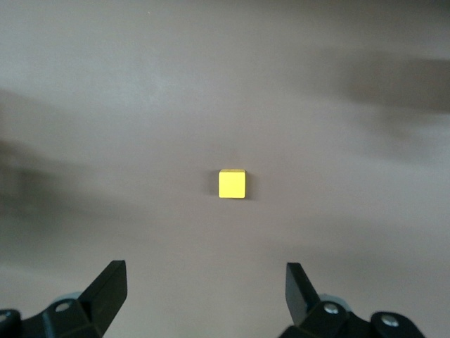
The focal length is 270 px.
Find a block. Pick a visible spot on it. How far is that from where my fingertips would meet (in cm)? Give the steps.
Where the fingertips would meet: pixel (208, 269), depth ≈ 16.4 cm
Block: pixel (231, 183), depth ≈ 51.8 cm
Forward = object depth − fingertip depth = 51.8 − 16.4 = 35.4 cm
Right of the fingertips ≈ 2.0 cm
Down from the fingertips ≈ -3.4 cm
Total distance = √(forward² + right² + down²) = √(35.4² + 2.0² + (-3.4)²) = 35.6 cm
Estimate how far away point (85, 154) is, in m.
0.591
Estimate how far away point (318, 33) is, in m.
0.520
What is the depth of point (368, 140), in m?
0.533
